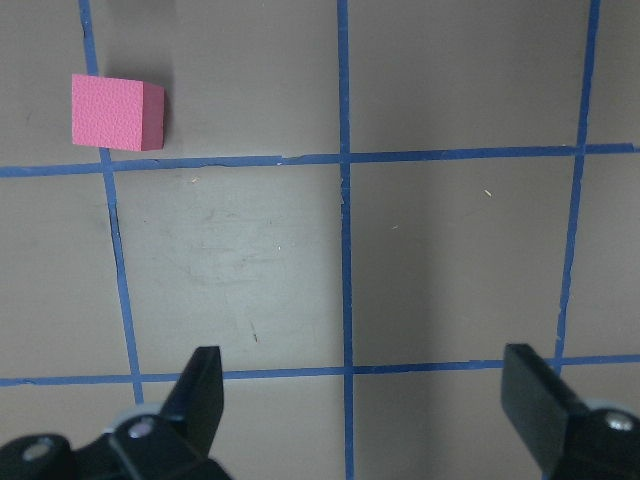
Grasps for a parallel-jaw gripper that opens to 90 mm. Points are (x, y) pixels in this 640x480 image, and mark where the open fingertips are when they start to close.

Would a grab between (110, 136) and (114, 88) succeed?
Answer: No

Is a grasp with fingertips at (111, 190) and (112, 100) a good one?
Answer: No

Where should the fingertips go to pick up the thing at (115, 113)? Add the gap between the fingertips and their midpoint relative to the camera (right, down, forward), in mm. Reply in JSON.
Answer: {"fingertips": [[114, 157], [130, 68]], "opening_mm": 83, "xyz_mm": [-190, -115, 431]}

